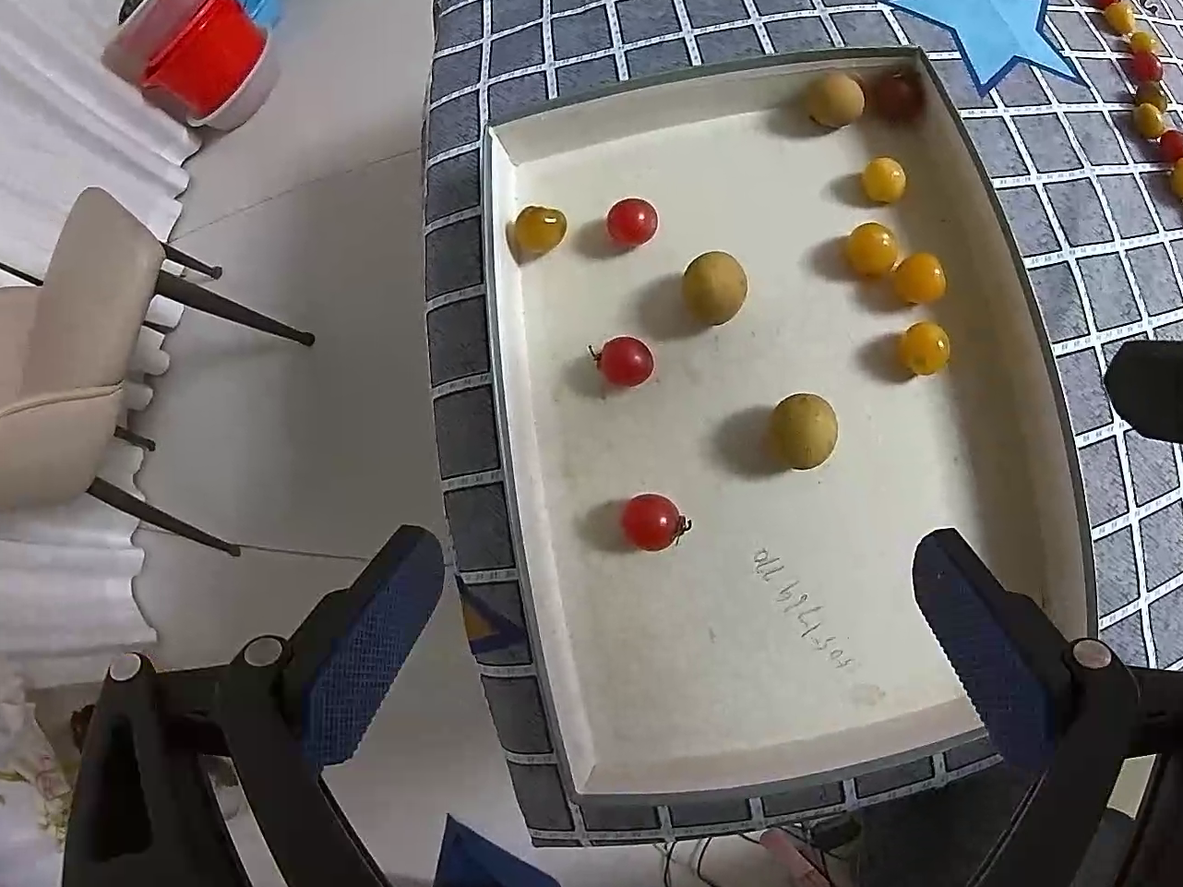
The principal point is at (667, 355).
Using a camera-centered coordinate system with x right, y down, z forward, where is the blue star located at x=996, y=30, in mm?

(189, -198, 255)

